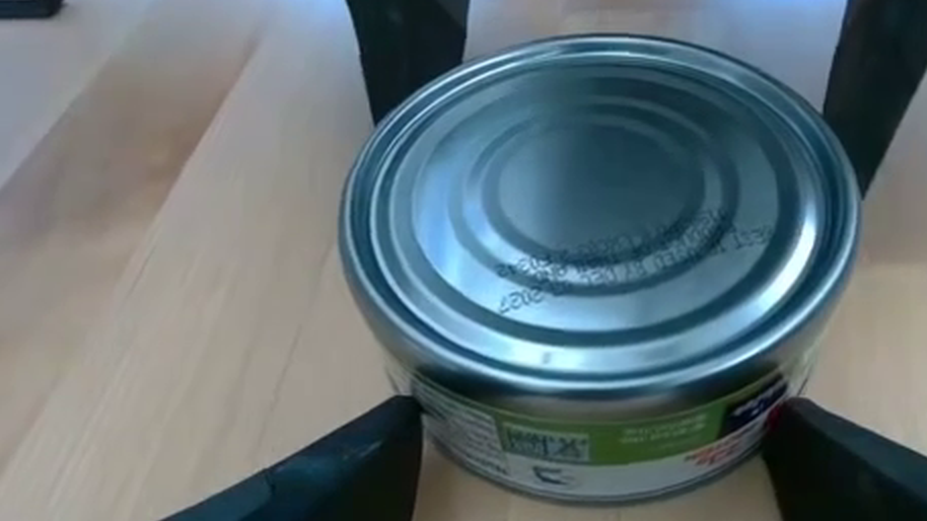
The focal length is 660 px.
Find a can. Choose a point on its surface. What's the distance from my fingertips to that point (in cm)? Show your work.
Where the fingertips would meet: pixel (598, 427), depth ≈ 11.0 cm
Can: pixel (601, 201), depth ≈ 9.5 cm
Forward = object depth - fingertip depth = 9.5 - 11.0 = -1.5 cm
Right of the fingertips ≈ -0.1 cm
Down from the fingertips ≈ -3.5 cm
Distance = √(forward² + right² + down²) = √((-1.5)² + (-0.1)² + (-3.5)²) = 3.8 cm
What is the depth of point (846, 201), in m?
0.09
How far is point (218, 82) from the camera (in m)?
0.19
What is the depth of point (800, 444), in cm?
9.6
